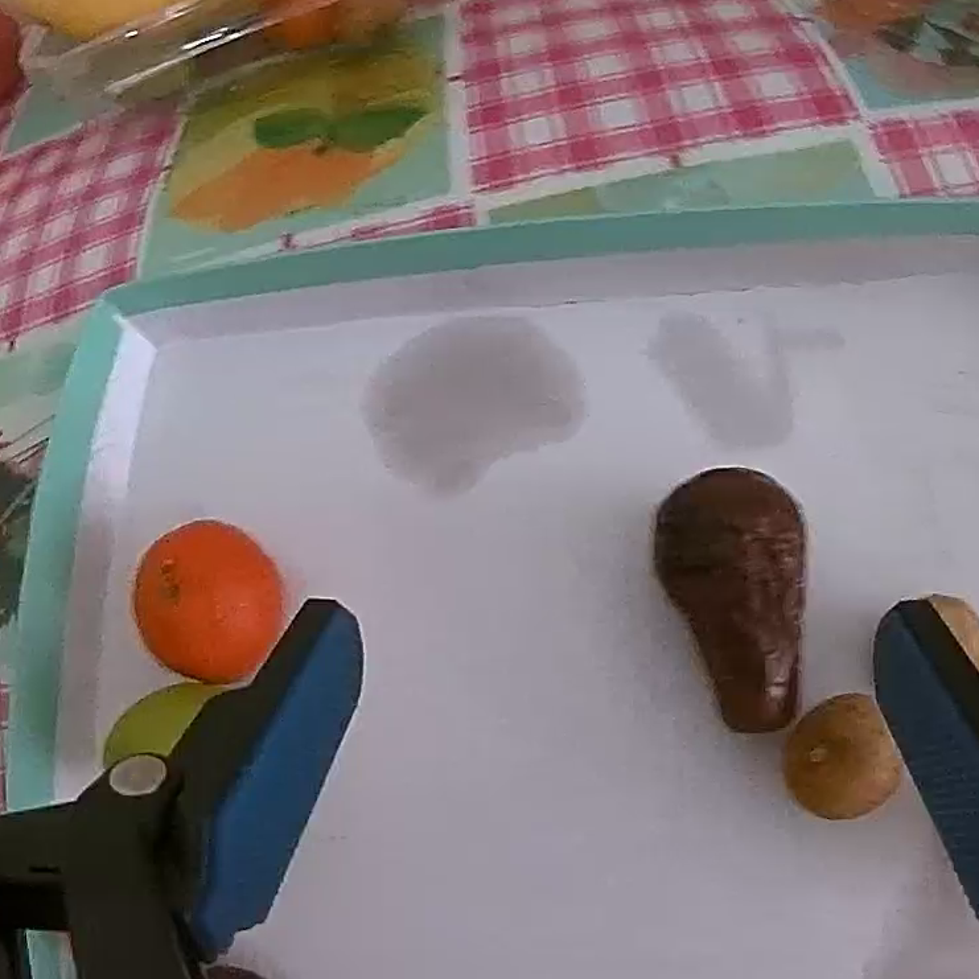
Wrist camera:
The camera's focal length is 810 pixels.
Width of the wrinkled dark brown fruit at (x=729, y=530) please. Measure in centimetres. 2.7 cm
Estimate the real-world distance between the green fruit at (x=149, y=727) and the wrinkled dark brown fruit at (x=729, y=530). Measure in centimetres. 13.5 cm
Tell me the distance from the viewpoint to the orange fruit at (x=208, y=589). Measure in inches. 6.4 in
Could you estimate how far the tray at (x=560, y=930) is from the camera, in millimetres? 153 mm
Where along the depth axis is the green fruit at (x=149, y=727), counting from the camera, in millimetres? 148 mm
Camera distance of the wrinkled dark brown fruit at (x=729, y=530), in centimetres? 16.1 cm
